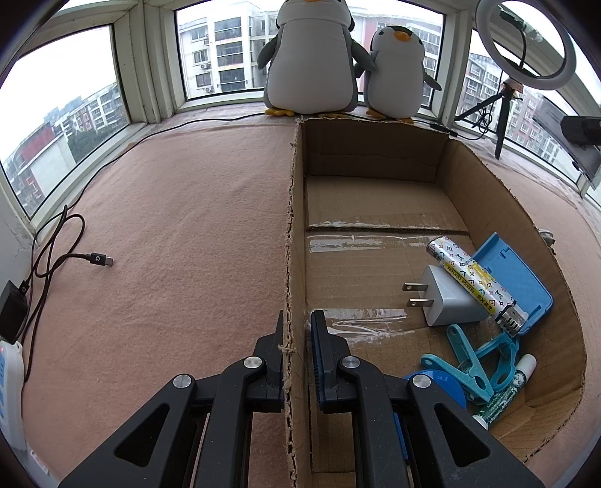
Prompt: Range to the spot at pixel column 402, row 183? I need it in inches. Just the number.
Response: 9

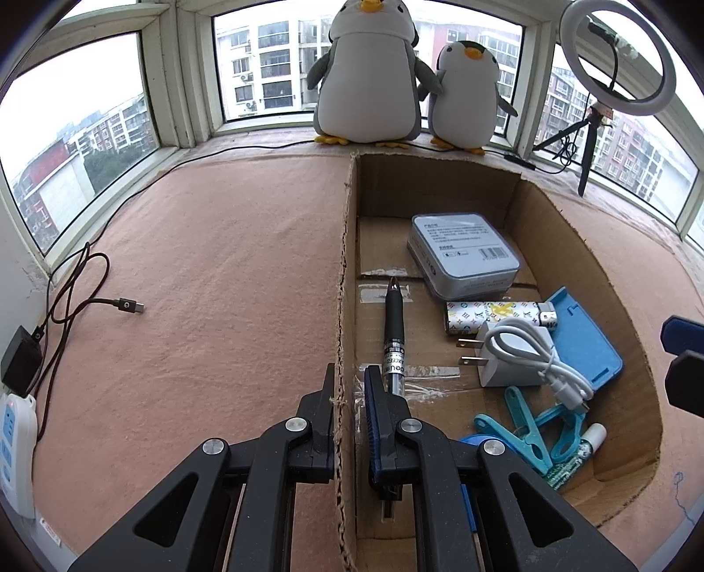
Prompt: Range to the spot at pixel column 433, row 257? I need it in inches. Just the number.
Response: 7

